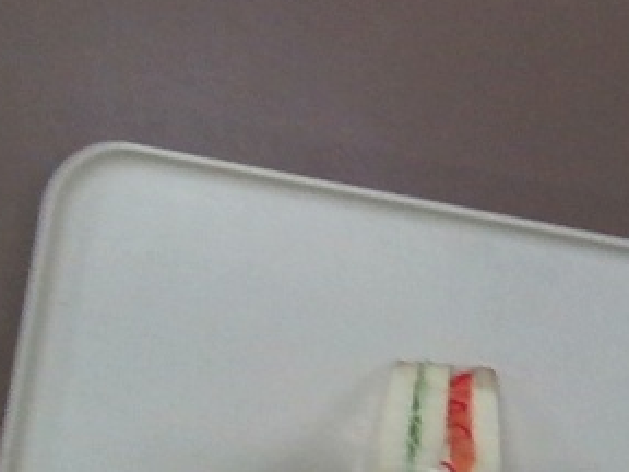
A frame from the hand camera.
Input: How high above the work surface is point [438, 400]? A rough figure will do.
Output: ~19 millimeters
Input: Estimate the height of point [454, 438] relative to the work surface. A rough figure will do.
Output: ~28 millimeters
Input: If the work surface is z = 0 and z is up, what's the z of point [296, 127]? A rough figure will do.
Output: ~0 millimeters
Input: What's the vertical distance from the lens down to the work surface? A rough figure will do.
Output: ~390 millimeters
